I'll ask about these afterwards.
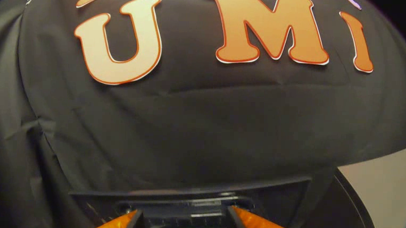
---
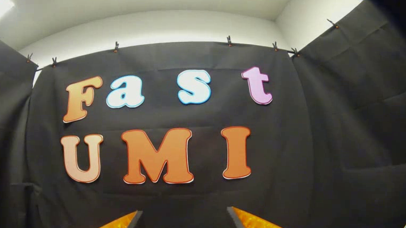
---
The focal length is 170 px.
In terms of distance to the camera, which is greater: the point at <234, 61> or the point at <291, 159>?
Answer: The point at <234, 61>
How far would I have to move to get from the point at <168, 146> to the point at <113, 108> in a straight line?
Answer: 424 millimetres
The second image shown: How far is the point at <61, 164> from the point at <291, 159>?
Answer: 1428 millimetres
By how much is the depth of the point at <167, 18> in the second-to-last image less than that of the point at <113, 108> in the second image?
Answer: 480 millimetres
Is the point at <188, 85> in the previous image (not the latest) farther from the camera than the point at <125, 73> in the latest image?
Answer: No
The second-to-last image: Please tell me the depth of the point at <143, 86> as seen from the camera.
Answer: 510 millimetres
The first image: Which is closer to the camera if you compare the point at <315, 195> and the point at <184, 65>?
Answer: The point at <184, 65>
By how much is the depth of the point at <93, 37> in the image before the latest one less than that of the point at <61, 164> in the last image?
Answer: 296 millimetres
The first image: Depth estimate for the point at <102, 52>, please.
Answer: 471 millimetres
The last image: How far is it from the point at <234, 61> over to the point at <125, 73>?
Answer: 743 millimetres
